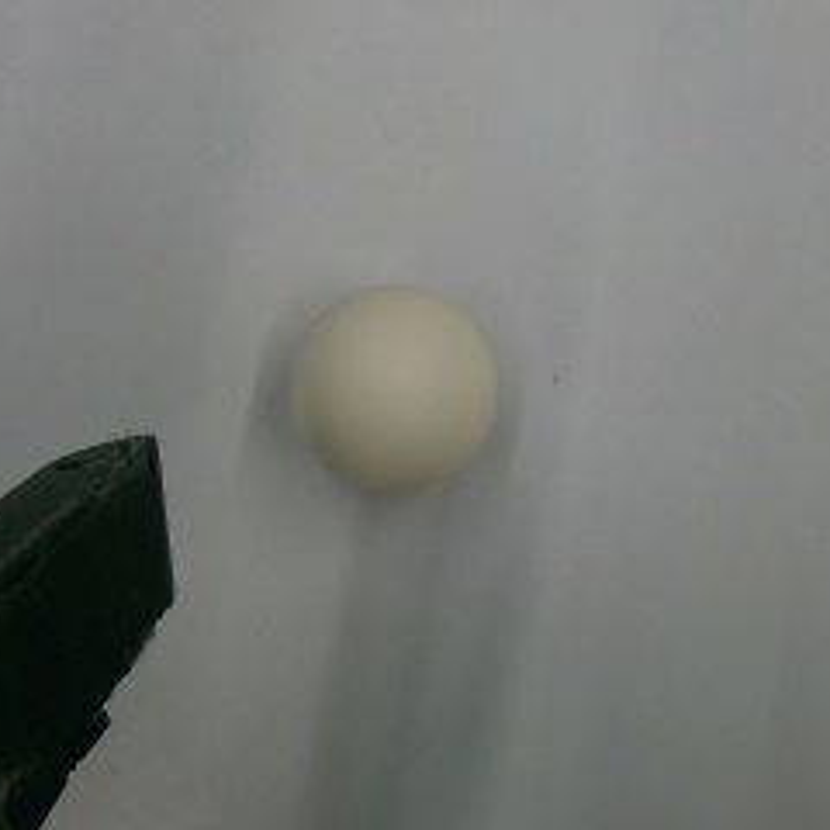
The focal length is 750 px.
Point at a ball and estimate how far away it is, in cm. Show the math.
Location: (392, 385)
Edges: (321, 314), (468, 461)
Span in pixels = √((468 − 321)² + (461 − 314)²) = 208 px
Real span ≈ 3.9 cm
Depth = focal length × real span / span in pixels = 750 × 3.9 / 208 = 14.1 cm
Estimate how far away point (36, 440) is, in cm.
16.7
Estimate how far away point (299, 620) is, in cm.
16.7
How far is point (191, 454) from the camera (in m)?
0.168
